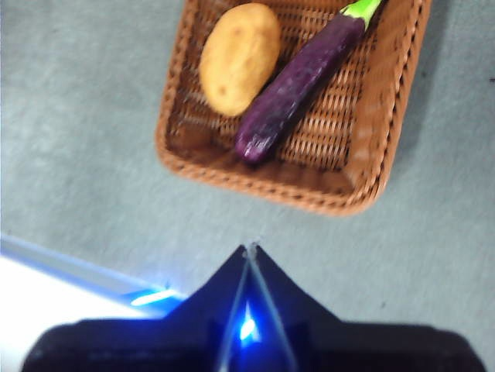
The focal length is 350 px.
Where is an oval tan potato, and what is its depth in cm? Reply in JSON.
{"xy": [240, 58], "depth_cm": 27.7}
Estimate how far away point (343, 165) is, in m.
0.309
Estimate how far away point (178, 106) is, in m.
0.306
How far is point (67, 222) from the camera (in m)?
0.396
